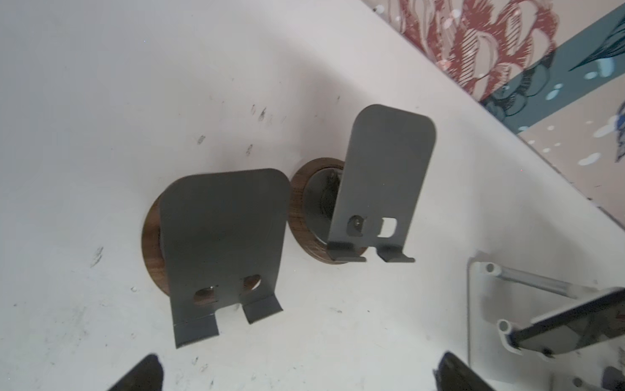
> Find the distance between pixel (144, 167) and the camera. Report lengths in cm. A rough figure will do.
21
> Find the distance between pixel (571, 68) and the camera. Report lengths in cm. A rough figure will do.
40
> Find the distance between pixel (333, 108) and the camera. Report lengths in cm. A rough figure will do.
30
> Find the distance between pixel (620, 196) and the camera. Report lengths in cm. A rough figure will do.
52
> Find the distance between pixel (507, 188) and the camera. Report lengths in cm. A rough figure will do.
41
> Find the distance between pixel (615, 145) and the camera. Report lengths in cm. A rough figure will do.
46
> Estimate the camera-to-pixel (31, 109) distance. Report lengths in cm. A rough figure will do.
18
